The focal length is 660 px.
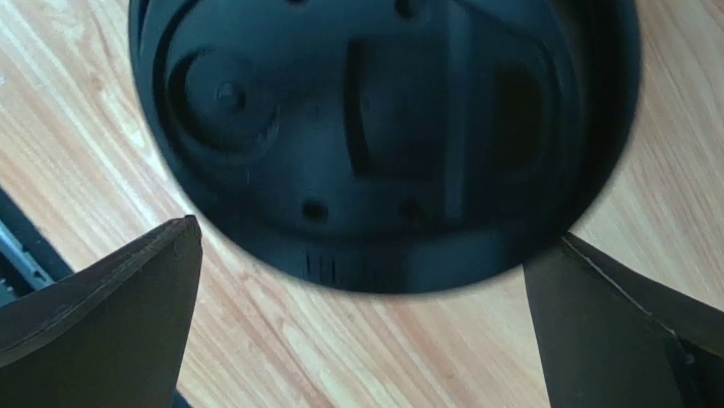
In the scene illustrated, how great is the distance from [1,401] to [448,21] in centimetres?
7.5

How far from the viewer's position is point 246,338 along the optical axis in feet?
0.93

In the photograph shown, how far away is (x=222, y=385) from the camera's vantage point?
11.90 inches

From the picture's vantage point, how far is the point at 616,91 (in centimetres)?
10.8

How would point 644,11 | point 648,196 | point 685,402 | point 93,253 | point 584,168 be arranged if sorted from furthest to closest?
point 93,253
point 648,196
point 644,11
point 584,168
point 685,402

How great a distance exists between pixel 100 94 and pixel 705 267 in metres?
0.22

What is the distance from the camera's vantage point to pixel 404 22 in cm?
9.8

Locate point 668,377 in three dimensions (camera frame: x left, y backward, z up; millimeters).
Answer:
(-37, -80, -21)

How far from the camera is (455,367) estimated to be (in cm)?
26.4

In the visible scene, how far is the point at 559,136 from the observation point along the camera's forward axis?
10.3 centimetres

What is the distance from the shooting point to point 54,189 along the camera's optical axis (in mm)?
266

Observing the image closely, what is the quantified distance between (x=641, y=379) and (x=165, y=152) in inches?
3.46

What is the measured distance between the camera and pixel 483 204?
11.0 cm

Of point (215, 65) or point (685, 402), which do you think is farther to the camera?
point (215, 65)

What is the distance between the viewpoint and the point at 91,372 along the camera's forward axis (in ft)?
0.31

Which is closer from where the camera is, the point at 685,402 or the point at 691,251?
the point at 685,402

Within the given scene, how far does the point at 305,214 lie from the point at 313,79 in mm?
25

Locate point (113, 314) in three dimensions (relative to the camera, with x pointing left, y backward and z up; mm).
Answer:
(38, -102, -17)

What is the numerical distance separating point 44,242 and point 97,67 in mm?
97

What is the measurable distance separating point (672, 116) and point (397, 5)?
0.13 m

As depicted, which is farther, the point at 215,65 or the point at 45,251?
the point at 45,251

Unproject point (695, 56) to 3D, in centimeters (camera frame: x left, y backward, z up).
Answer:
(-9.4, -18.2, 4.2)

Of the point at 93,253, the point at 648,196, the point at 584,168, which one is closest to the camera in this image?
the point at 584,168
